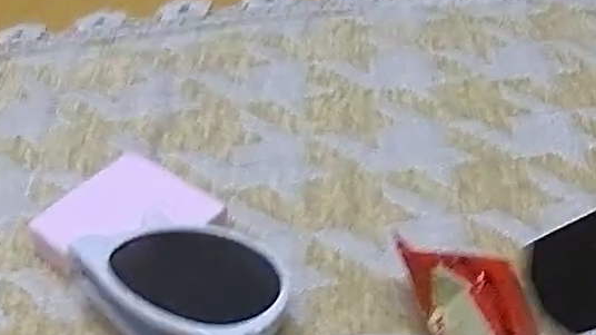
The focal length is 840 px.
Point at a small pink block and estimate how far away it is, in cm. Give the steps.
Pixel: (133, 195)
Endpoints: (31, 236), (185, 182)
Apparent size = sqrt((185 - 31)**2 + (236 - 182)**2) = 163 px
Actual size ~ 4.7 cm
Distance = focal length * actual size / apparent size = 840 * 4.7 / 163 = 24.2 cm
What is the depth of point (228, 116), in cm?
27.7
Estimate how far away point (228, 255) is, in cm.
20.6
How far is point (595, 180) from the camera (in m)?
0.255
